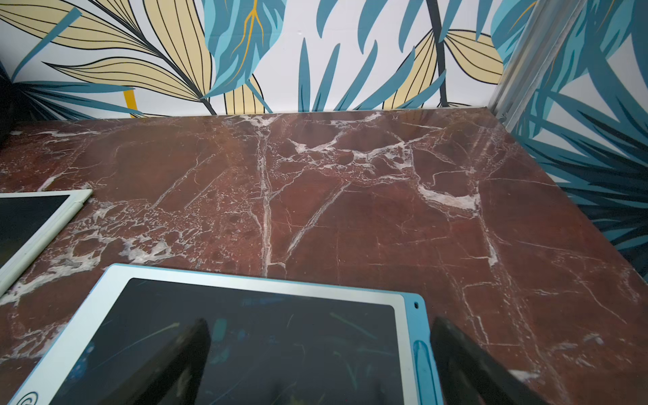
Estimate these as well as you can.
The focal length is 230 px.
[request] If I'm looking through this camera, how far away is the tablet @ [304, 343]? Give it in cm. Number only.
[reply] 16.8
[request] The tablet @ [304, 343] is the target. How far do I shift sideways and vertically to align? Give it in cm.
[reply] left 1.1 / down 7.6
